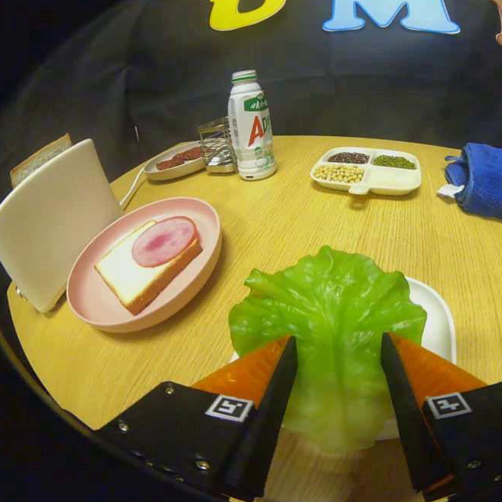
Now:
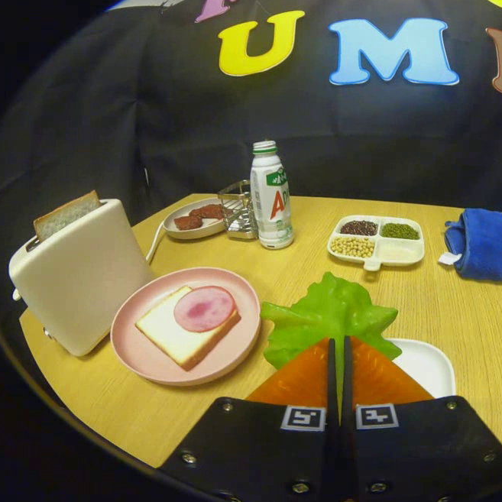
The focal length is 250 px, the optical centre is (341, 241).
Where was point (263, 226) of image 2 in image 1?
[240, 155]
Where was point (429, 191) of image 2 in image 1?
[429, 134]
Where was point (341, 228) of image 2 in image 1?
[328, 158]
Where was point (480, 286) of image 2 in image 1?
[486, 223]
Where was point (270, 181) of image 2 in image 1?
[248, 106]
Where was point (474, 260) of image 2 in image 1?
[479, 191]
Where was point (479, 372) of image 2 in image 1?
[487, 322]
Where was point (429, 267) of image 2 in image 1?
[426, 198]
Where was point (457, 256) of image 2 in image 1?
[459, 187]
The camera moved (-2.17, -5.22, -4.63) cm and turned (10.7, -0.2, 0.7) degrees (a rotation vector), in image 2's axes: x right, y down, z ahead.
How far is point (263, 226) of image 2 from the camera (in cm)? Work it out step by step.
Same point in image 1: (240, 155)
Lens distortion: too large to triangulate
Estimated depth ≈ 42.7 cm
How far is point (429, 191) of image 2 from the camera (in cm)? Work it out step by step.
Same point in image 1: (429, 134)
Lens distortion: too large to triangulate
Estimated depth ≈ 69.9 cm
